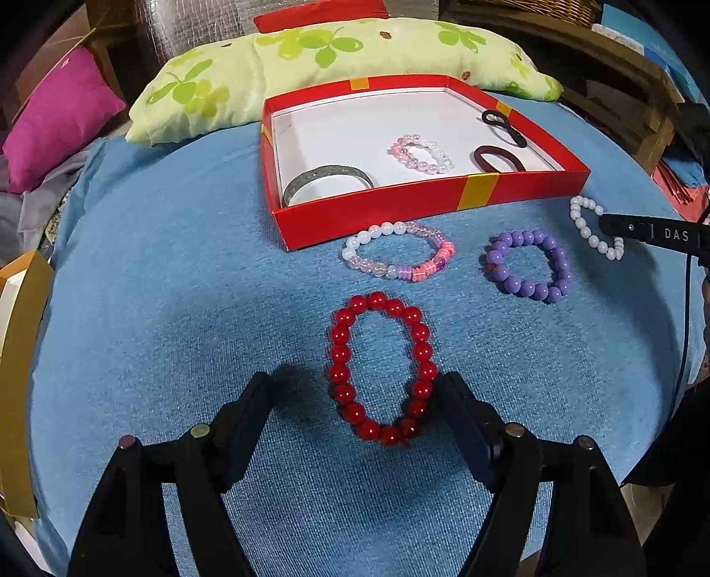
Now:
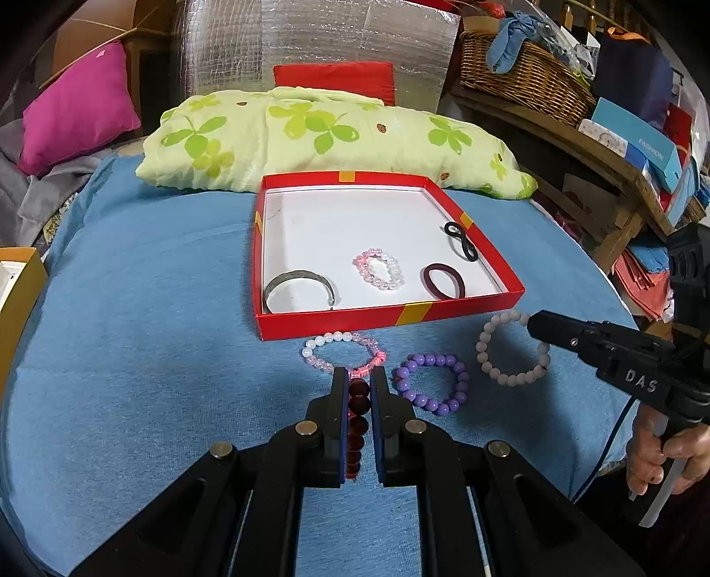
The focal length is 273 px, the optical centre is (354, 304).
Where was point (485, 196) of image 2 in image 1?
[512, 96]
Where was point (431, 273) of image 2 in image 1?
[483, 155]
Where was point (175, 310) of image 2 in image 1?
[179, 248]
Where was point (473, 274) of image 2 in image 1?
[527, 158]
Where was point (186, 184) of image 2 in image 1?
[183, 134]
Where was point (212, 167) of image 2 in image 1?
[206, 107]
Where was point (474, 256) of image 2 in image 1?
[522, 143]
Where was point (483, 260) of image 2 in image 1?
[533, 147]
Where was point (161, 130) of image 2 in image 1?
[145, 93]
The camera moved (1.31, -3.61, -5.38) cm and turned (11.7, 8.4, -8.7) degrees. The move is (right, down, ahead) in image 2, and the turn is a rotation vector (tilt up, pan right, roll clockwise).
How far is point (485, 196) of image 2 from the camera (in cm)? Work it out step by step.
In image 1: (512, 96)
Lens distortion: too large to triangulate
Depth by eye ≈ 49.4 cm
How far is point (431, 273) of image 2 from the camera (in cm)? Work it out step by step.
In image 1: (483, 155)
Lens distortion: too large to triangulate
Depth by eye ≈ 28.2 cm
